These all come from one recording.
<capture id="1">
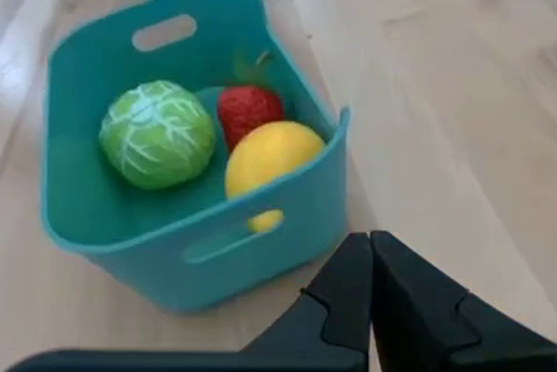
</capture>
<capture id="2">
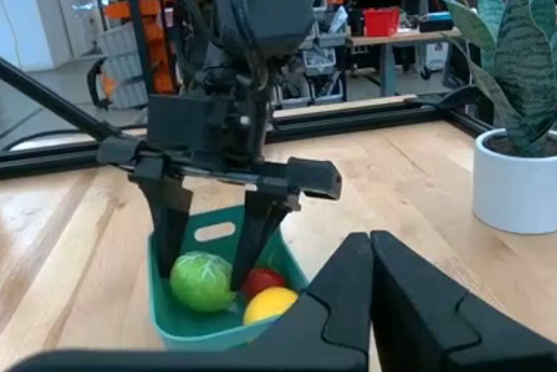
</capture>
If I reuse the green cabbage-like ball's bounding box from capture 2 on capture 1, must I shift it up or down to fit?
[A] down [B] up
B

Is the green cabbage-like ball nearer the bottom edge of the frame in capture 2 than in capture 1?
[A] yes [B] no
A

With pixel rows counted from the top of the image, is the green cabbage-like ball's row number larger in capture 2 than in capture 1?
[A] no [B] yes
B

